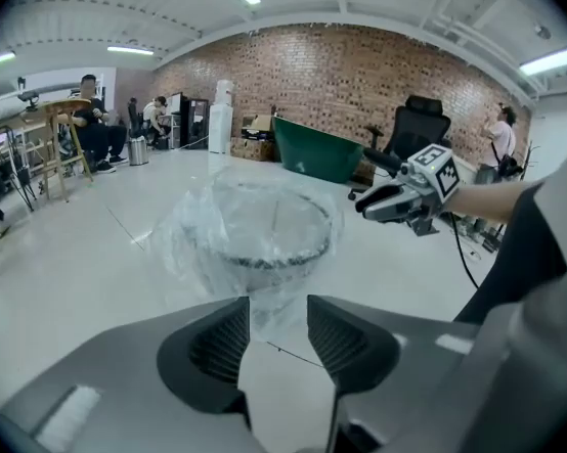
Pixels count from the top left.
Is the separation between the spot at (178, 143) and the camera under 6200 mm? Yep.
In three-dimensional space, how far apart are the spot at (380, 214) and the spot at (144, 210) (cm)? About 96.7 cm.
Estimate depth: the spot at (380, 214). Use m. About 0.240 m.
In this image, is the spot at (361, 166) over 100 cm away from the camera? Yep.
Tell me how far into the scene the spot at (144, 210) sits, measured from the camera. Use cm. About 63.7 cm.
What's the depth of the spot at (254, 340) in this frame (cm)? About 29.1 cm.
